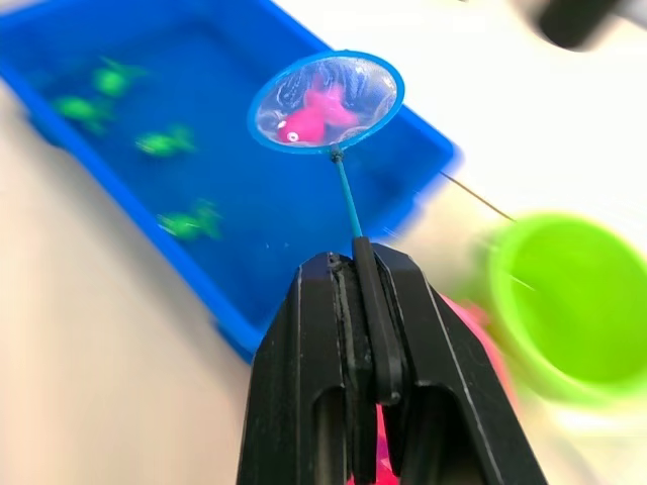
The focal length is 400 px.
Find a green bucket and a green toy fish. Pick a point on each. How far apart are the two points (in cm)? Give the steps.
Green bucket: at (560, 288), depth ~ 26.5 cm
Green toy fish: at (91, 113), depth ~ 30.3 cm
Gap across the image ~ 36.4 cm
Depth gap = 30.3 - 26.5 = 3.8 cm
Distance = sqrt(gap across the image**2 + depth gap**2) = sqrt(36.4**2 + 3.8**2) = 36.6 cm
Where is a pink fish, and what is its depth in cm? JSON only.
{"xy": [329, 98], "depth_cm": 20.7}
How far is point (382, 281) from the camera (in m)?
0.07
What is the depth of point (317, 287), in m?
0.07
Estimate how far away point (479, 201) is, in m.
0.34
